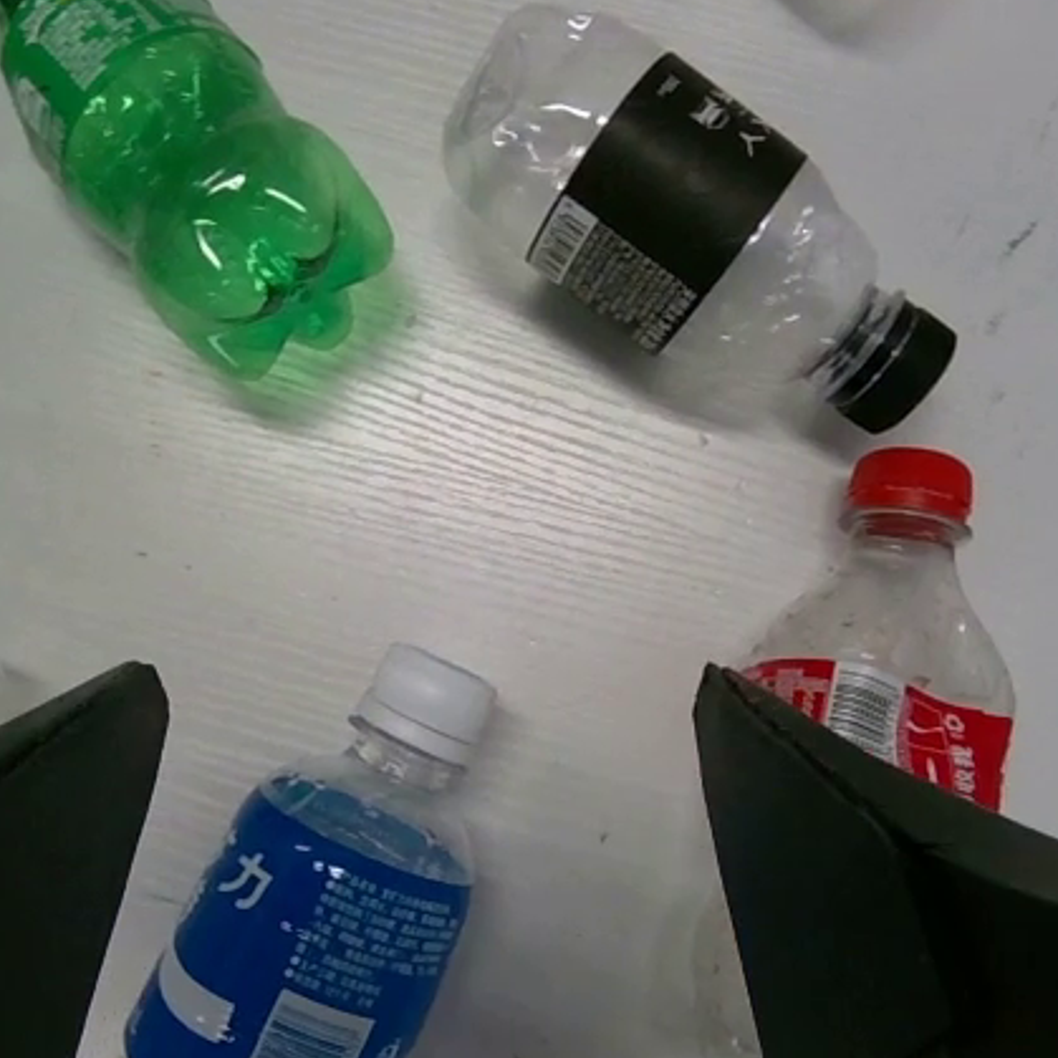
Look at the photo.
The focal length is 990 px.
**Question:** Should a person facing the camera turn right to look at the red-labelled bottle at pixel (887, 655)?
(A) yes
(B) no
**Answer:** (B)

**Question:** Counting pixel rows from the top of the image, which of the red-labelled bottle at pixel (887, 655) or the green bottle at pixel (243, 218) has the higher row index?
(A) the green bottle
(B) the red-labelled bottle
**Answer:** (B)

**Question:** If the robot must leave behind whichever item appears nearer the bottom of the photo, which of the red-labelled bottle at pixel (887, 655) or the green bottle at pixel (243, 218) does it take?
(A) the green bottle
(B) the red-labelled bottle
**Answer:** (A)

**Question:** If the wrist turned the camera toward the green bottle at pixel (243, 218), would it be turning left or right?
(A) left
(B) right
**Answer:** (A)

